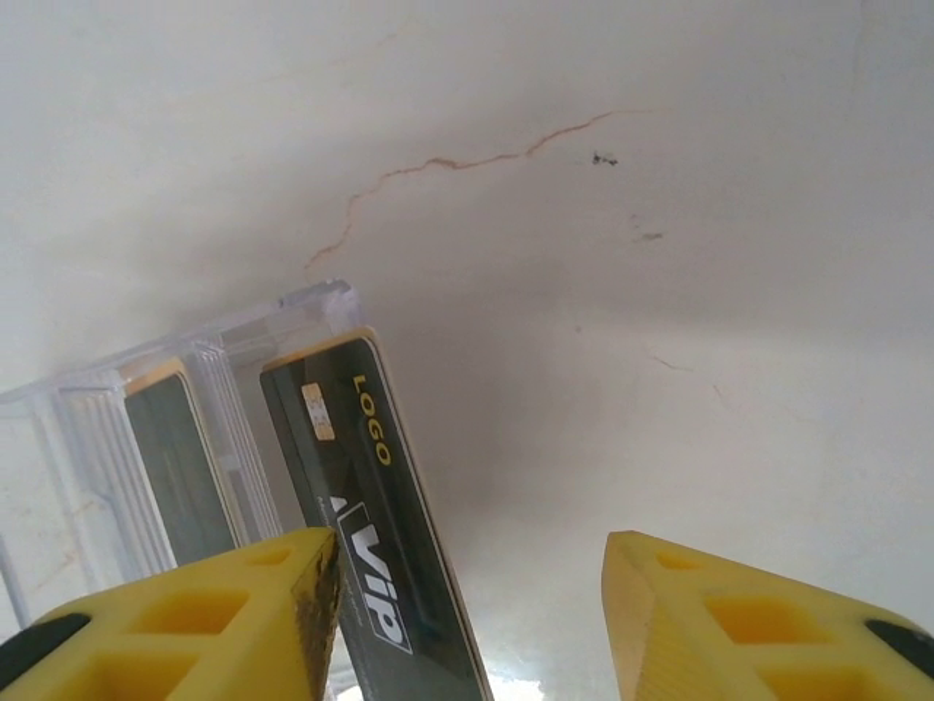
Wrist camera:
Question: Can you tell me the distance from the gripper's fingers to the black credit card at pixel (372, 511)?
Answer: Roughly 2.5 cm.

